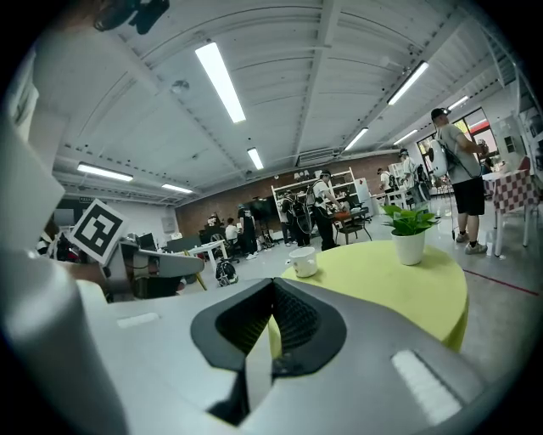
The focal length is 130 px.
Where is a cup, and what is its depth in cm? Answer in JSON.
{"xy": [303, 262], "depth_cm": 42.3}
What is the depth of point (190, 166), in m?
3.07
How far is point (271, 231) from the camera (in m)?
4.77
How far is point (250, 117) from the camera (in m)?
2.06
